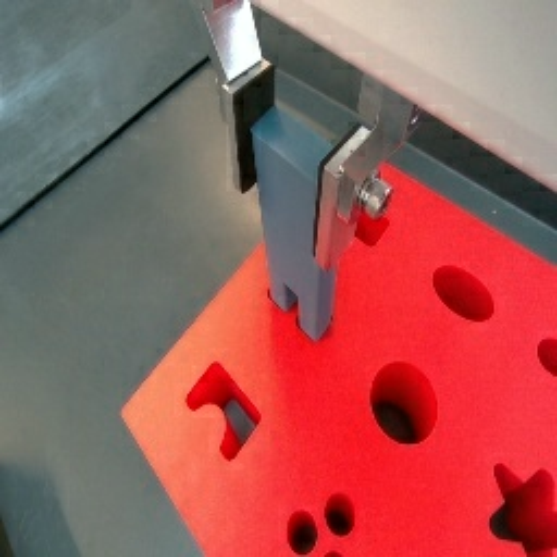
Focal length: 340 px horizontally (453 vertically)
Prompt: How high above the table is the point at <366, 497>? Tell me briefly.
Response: It's 5.0 cm up.

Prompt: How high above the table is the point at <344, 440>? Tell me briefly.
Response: Its height is 4.9 cm.

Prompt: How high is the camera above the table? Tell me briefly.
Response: The camera is at 23.7 cm.

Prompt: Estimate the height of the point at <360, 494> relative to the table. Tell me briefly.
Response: It's 5.0 cm up.

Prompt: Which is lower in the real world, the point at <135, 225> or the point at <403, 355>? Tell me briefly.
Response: The point at <135, 225> is lower.

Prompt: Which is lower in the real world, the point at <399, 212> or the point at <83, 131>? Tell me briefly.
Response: It's the point at <83, 131>.

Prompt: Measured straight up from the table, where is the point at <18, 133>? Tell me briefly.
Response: Its height is 3.6 cm.

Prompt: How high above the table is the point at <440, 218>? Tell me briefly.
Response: It's 4.8 cm up.

